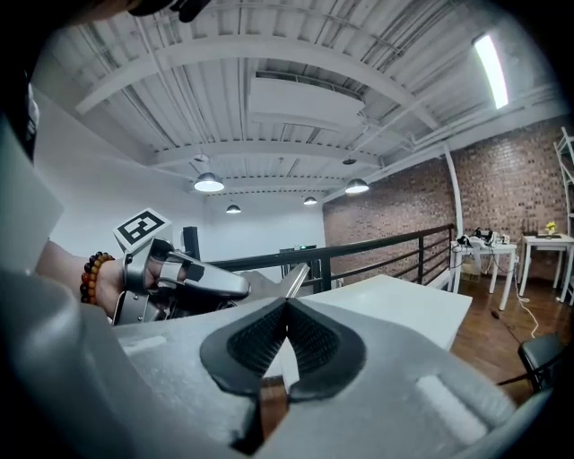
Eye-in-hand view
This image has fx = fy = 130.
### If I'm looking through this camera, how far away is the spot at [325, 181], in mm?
About 4955 millimeters.

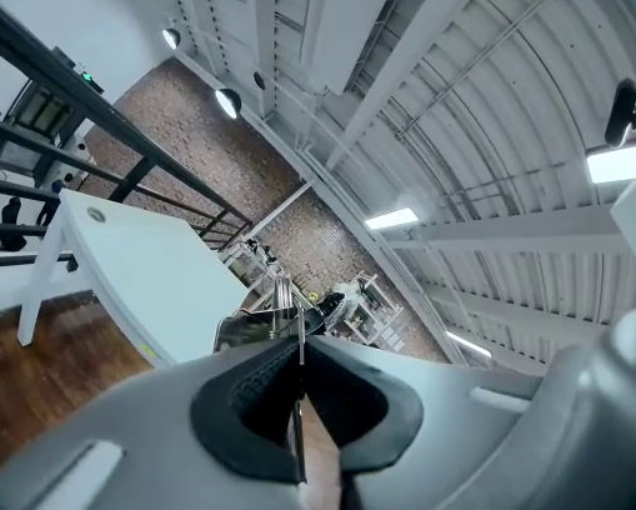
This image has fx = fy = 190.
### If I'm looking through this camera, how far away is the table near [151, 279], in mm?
About 437 millimeters.

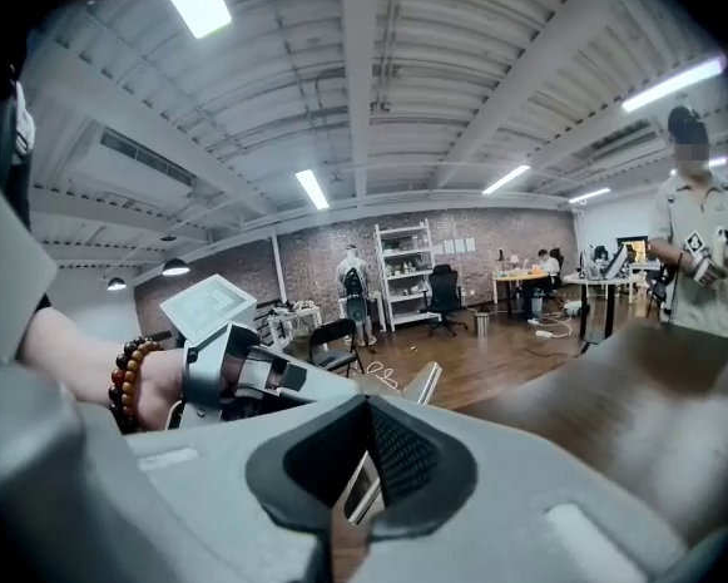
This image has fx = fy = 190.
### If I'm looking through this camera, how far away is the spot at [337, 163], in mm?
About 2785 millimeters.

